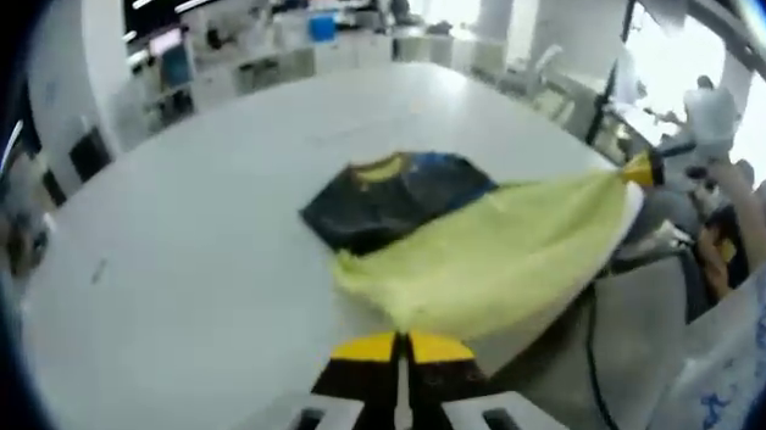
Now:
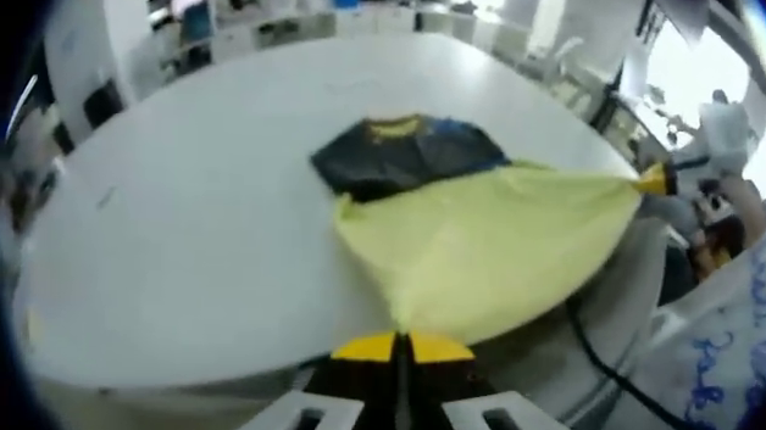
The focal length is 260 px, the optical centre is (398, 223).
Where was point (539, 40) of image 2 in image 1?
[517, 52]
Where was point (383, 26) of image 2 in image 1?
[361, 56]
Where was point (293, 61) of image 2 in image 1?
[275, 108]
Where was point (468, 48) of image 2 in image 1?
[448, 72]
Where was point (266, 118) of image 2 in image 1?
[254, 181]
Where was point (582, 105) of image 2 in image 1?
[567, 114]
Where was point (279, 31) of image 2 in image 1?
[259, 68]
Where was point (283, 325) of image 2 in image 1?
hidden
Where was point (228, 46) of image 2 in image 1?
[209, 91]
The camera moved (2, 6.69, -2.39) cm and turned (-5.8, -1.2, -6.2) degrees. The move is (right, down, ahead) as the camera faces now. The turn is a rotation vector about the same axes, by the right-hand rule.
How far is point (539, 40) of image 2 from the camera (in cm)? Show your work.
Match in image 1: (517, 52)
Lens distortion: too large to triangulate
Estimated depth ≈ 288.6 cm
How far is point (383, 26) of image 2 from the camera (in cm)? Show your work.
Match in image 1: (361, 56)
Lens distortion: too large to triangulate
Estimated depth ≈ 194.3 cm
